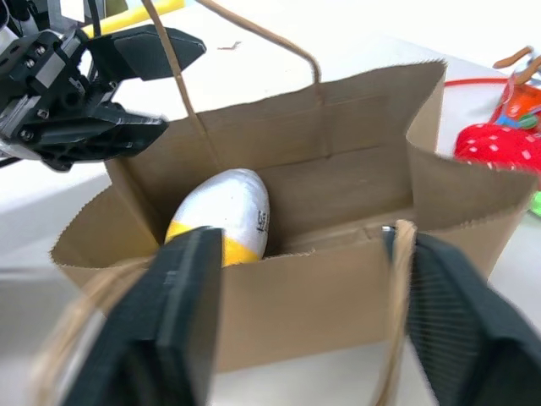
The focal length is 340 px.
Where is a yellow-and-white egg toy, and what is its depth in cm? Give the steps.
Pixel: (230, 202)
Endpoints: (187, 197), (267, 229)
Size in pixels = √((267 − 187)² + (229 − 197)²) = 86 px
Physical size ≈ 5.9 cm
Distance = focal length × physical size / size in pixels = 340 × 5.9 / 86 = 23.3 cm
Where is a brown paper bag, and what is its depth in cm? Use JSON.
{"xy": [341, 151], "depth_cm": 25.9}
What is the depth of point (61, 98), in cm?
16.7
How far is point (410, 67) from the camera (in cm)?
22.0
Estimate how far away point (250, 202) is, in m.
0.228
